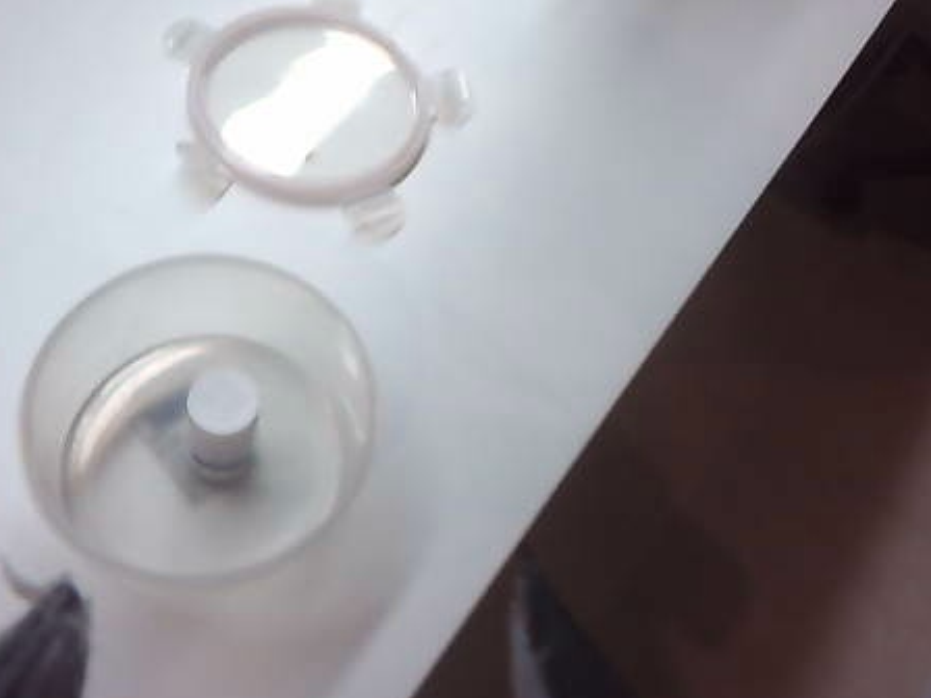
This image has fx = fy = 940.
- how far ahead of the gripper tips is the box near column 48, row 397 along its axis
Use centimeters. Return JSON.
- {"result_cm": 31.3}
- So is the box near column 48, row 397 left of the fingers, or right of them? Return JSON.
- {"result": "left"}
